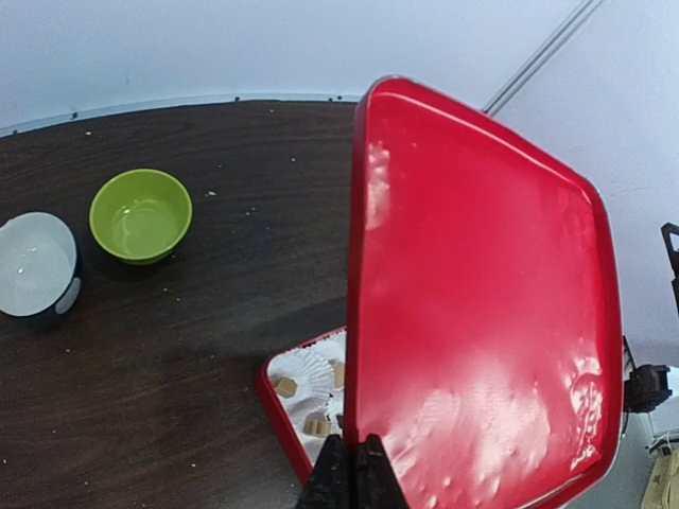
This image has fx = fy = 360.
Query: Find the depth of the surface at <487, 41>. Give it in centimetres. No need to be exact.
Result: 64 cm
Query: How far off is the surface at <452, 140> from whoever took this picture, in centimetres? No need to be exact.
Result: 17 cm
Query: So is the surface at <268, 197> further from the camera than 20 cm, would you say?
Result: yes
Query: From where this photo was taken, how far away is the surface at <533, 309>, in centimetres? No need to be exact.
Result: 16 cm
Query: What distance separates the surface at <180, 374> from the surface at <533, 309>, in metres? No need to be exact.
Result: 0.33 m
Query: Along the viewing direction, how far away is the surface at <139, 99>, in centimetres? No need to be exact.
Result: 45 cm
